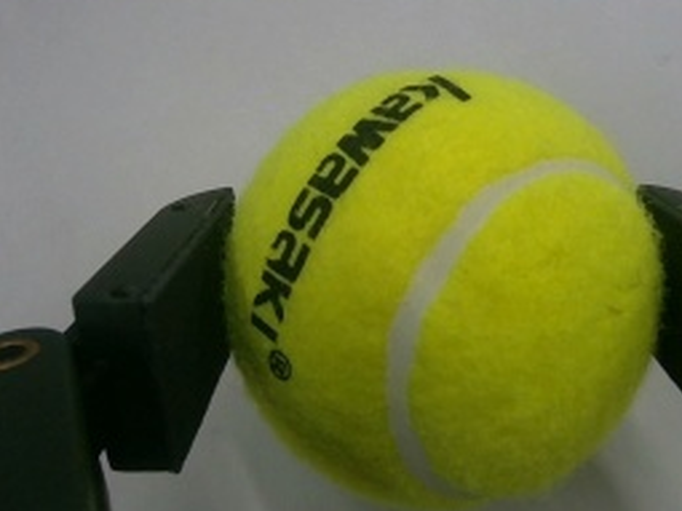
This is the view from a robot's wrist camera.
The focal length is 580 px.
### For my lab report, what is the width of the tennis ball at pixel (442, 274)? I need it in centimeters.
6.2cm

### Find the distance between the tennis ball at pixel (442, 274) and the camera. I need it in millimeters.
68mm

